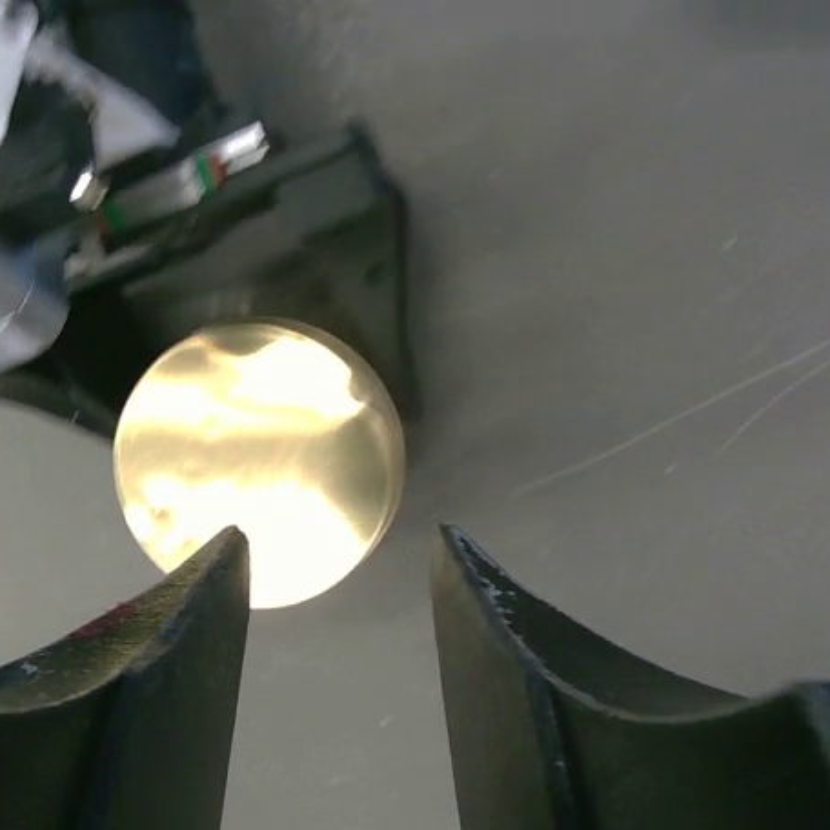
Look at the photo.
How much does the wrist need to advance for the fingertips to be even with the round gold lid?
Approximately 5 cm.

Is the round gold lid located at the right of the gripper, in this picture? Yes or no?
No.

